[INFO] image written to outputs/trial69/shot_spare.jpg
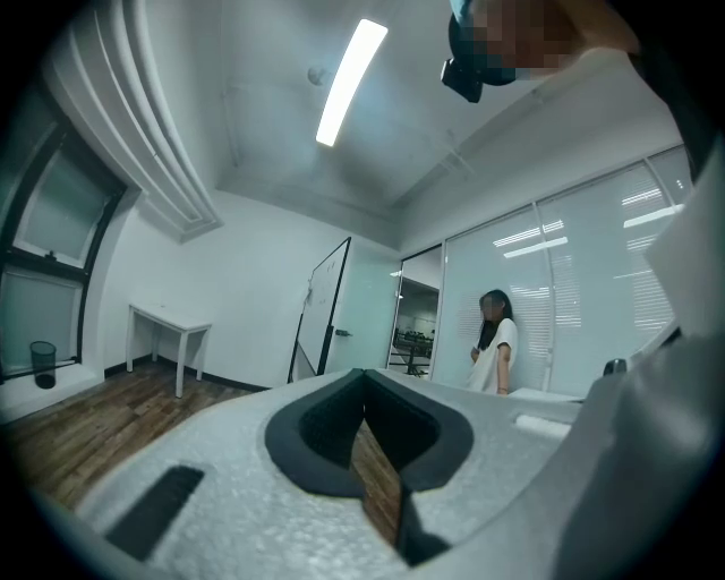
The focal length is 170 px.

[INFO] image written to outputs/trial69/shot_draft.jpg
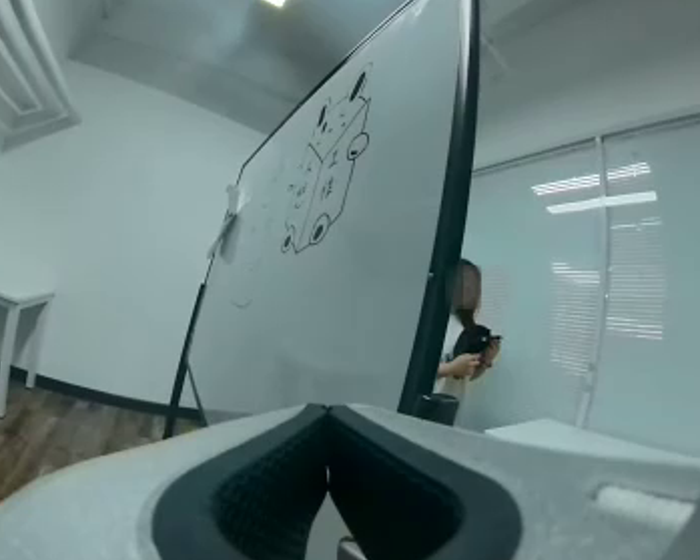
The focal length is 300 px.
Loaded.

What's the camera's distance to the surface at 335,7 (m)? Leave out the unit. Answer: 1.93
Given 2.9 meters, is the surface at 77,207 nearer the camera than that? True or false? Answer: true
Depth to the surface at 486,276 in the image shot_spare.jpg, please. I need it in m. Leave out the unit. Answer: 1.49
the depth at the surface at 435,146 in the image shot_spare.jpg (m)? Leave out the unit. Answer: 1.80
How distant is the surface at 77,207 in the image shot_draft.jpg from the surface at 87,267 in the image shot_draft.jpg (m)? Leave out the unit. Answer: 0.46
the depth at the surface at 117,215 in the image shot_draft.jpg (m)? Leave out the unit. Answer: 1.88
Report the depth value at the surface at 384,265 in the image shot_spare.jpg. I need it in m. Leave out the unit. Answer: 2.79
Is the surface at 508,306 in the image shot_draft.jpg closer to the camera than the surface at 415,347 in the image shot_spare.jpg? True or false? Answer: true
